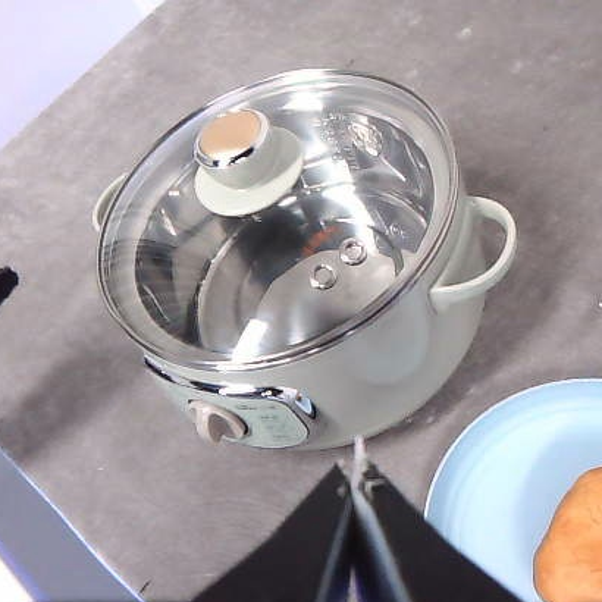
Q1. To pick up the steamer at [301, 250], how wide is it across? Measure in cm. No need to be exact. Just the number.
A1. 23

